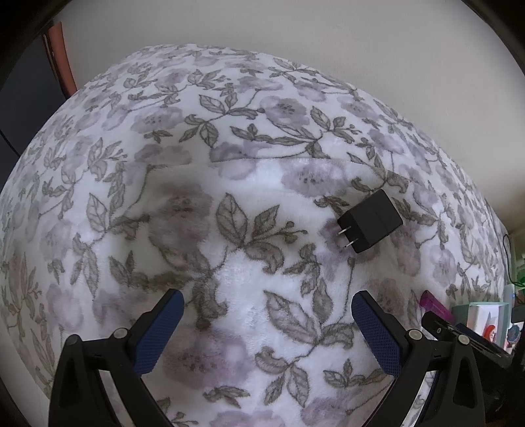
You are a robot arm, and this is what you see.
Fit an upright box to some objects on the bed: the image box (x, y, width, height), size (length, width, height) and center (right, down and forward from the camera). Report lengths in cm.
- black power adapter: [337, 189, 66, 64], [5.6, 3.8, 2.8], [9.6, 0.7, 16.7] cm

